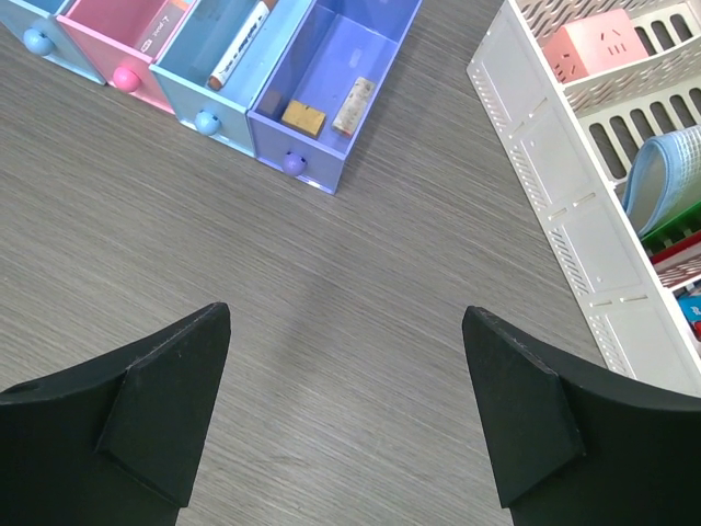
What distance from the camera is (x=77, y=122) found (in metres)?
0.361

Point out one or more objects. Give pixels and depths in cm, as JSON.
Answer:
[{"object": "pen", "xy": [236, 50], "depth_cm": 37.2}, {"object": "grey eraser", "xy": [354, 104], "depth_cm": 37.2}, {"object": "purple bin", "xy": [378, 44], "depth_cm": 39.9}, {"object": "gold clip", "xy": [303, 117], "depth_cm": 36.2}]

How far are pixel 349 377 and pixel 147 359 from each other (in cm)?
26.5

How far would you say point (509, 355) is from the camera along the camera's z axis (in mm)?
106

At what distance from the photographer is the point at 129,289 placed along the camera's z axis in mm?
339

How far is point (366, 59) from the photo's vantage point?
0.395 meters

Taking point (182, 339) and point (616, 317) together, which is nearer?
point (182, 339)

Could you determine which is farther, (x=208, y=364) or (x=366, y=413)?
(x=366, y=413)

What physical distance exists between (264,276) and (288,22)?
0.779 feet

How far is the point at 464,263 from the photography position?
371 mm

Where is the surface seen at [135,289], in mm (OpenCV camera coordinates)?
(-173, 22, 339)

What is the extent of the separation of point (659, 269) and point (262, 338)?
0.968ft

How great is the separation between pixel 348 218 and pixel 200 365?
10.20 inches

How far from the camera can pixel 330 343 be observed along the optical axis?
34.6 centimetres

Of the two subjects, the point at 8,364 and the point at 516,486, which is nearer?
the point at 516,486

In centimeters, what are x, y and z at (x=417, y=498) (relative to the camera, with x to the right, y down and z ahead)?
(5.1, 18.3, 33.0)

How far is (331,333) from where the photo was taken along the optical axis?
34.8 centimetres

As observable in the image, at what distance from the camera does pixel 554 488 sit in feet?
0.272
